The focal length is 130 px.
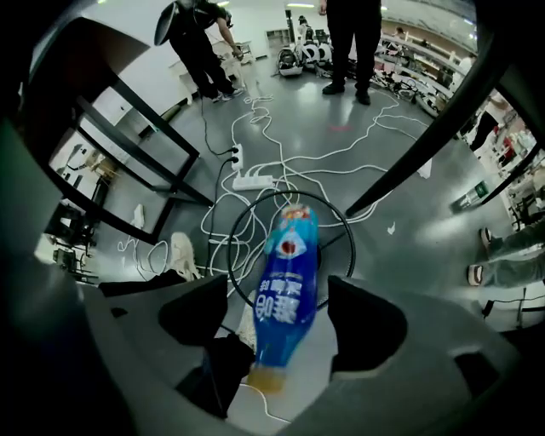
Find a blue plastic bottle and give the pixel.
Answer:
(285, 289)

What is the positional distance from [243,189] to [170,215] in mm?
473

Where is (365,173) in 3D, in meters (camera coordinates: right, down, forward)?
(0.449, -0.201, 0.543)

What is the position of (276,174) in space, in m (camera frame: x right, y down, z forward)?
(0.009, -0.191, 0.616)

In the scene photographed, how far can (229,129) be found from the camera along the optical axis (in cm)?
88.7

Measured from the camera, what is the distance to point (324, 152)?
2.074 ft

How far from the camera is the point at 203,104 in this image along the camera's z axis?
136.6cm

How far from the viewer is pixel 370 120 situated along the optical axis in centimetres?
70.1

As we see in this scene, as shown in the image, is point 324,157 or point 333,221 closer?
point 333,221

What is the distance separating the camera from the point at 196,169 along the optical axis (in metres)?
0.767

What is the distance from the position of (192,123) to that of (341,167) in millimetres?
1605

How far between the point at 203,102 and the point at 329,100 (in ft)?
5.807

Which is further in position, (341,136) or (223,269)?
(341,136)

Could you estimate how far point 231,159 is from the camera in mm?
654

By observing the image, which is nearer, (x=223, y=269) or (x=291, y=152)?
(x=223, y=269)

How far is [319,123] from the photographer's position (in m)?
0.744

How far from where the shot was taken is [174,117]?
1512 mm

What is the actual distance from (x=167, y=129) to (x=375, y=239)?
45.48 inches
